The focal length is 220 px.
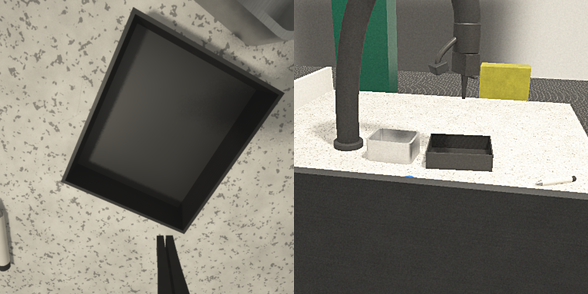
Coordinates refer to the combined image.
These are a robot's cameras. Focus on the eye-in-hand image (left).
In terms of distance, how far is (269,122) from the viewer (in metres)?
0.265

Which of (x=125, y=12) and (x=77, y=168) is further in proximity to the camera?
(x=77, y=168)

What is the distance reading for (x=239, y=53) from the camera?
0.784 ft

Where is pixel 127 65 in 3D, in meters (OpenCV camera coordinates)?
(-0.021, -0.087, 0.240)

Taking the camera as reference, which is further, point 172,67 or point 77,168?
point 77,168

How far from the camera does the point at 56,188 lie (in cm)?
29.6

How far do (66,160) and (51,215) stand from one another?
0.300 ft

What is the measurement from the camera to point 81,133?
21.9 centimetres

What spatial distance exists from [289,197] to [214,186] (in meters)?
0.135

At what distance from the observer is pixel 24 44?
0.770ft

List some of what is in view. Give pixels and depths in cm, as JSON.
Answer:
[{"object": "tray", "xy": [166, 124], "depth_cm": 26.2}, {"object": "marker", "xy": [0, 238], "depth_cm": 30.8}]

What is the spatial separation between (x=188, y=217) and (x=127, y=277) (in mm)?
173

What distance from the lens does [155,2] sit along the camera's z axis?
0.729ft

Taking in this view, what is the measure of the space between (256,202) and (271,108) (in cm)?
14.7

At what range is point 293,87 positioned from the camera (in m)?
0.252

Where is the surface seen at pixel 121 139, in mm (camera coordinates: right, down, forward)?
(-31, -10, 268)

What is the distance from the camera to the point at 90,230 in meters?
0.320
